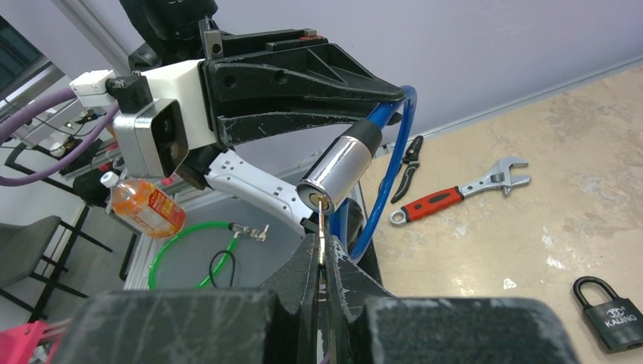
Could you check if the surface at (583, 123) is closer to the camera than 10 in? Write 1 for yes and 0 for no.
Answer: 0
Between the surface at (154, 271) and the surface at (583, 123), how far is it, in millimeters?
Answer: Just about 928 mm.
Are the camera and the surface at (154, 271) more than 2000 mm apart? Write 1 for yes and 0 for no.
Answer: 0
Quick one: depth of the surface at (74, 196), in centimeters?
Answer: It's roughly 257.7 cm from the lens.
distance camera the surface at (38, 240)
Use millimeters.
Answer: It's roughly 1876 mm from the lens.
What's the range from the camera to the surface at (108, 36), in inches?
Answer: It's 21.2 in away.
